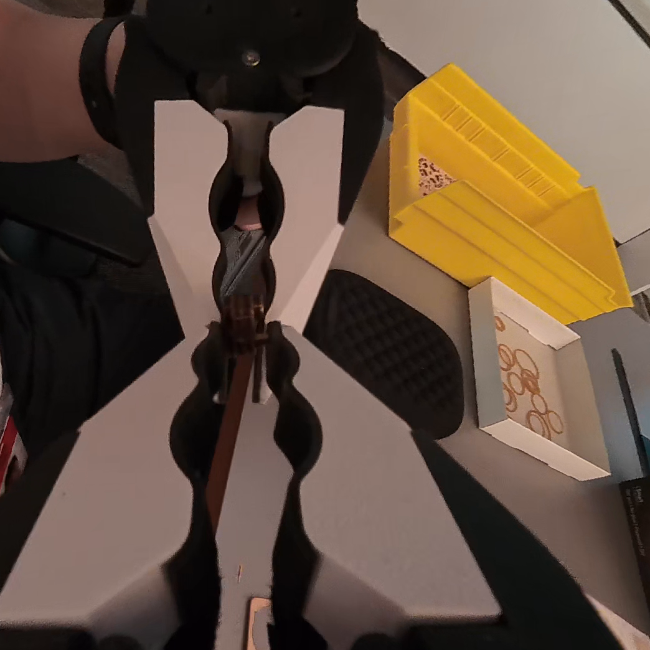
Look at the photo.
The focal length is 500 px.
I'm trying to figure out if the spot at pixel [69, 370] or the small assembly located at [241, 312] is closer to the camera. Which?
the small assembly located at [241, 312]
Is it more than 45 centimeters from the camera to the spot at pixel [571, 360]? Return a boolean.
true
